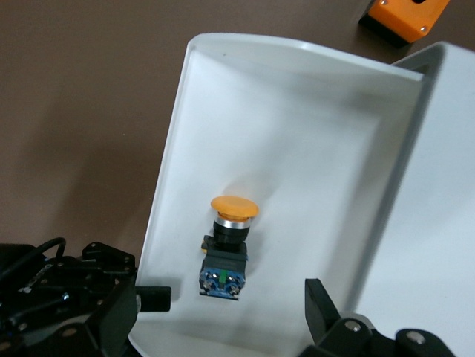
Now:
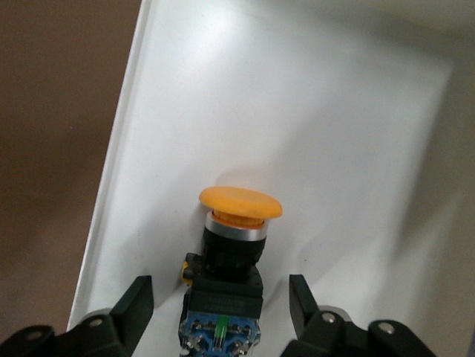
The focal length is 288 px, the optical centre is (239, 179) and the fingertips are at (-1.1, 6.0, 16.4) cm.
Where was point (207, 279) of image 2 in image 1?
[215, 250]
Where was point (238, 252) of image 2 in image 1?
[232, 235]
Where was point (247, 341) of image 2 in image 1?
[237, 285]
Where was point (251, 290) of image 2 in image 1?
[240, 257]
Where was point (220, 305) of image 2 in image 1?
[222, 264]
